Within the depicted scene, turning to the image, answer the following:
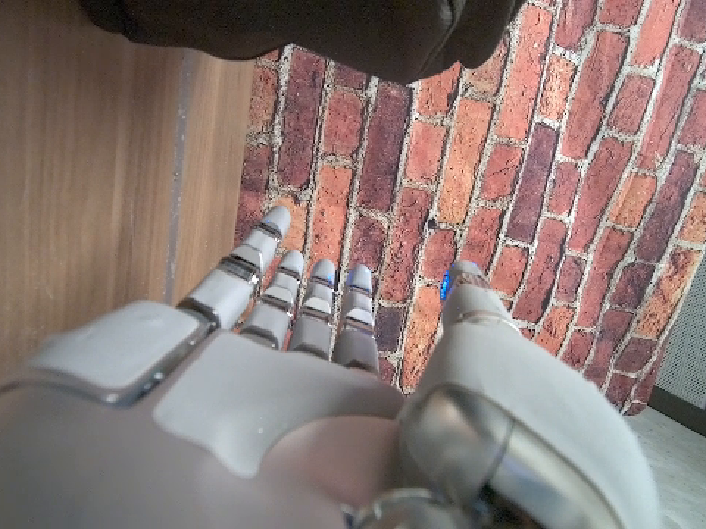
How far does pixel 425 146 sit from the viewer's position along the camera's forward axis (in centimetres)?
55.4

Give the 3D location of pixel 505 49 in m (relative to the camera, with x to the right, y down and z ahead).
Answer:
(0.237, -0.312, 0.535)

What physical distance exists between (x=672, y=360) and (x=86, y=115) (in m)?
1.73

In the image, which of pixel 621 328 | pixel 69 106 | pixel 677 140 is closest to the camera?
pixel 69 106

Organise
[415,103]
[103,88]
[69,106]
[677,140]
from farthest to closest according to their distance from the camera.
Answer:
[677,140], [415,103], [103,88], [69,106]

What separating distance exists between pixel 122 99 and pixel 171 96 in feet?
0.21

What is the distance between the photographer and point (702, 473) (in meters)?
0.90

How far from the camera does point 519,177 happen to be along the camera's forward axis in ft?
1.93

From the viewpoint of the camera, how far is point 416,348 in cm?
63.7

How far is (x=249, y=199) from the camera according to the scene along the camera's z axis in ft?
1.74

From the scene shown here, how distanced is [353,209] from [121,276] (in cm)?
40.3

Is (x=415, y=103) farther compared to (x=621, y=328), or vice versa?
(x=621, y=328)

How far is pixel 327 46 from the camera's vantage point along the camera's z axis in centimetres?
12.4

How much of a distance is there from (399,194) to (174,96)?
39.1 centimetres

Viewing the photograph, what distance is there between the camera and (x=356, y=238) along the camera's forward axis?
572 millimetres

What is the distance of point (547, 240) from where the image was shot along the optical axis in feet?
2.05

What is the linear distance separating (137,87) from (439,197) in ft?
1.56

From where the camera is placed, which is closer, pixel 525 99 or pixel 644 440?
pixel 525 99

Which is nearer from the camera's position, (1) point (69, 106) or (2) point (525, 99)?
(1) point (69, 106)

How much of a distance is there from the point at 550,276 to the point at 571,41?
36.8 cm

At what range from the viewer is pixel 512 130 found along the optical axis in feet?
1.86

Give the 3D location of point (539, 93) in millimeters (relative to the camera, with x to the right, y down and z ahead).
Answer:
(306, -261, 563)

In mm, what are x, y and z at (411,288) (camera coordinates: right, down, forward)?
(106, 43, 609)
